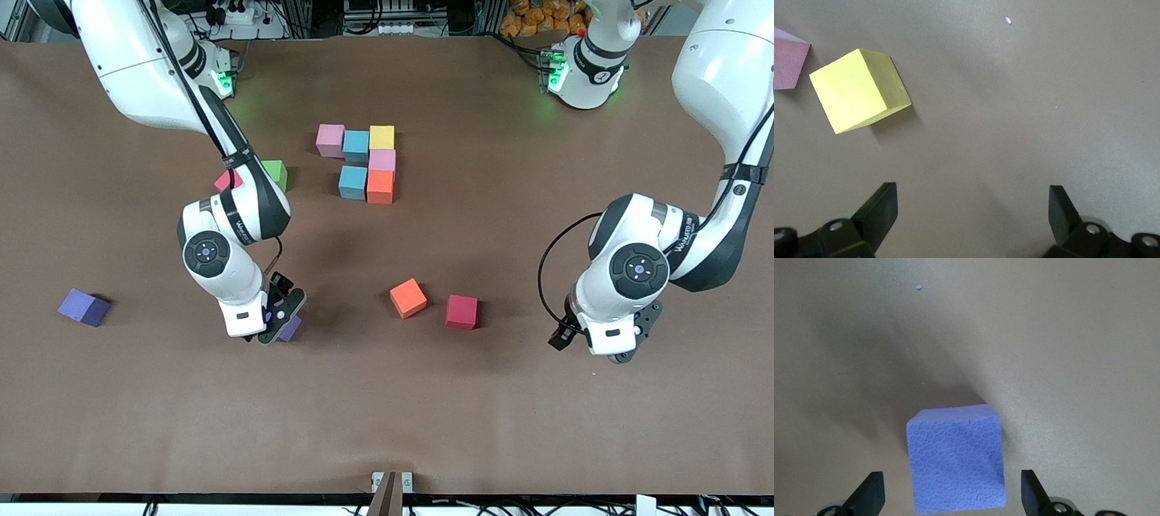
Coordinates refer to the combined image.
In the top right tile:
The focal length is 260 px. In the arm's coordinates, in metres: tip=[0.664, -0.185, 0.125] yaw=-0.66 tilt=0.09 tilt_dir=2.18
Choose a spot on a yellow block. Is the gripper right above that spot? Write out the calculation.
Yellow block: at (857, 89)
Spot straight below the gripper: (991, 147)
Offset right in the image ~ -0.120 m
Offset up in the image ~ 0.069 m
Image right, in the arm's axes = (cos(yaw), sin(yaw)) = (cos(-0.66), sin(-0.66)) = (0.790, -0.613)
Image up, in the arm's axes = (-sin(yaw), cos(yaw)) = (0.613, 0.790)
Move = offset right * image right + offset up * image up = -0.120 * (0.790, -0.613) + 0.069 * (0.613, 0.790) = (-0.053, 0.128) m
Goal = tip + move = (0.664, -0.185) + (-0.053, 0.128) = (0.611, -0.057) m
Distance to move = sqrt((-0.053)**2 + 0.128**2) = 0.139 m
Lined up (within 0.02 m)? 0.139 >= 0.02, so no
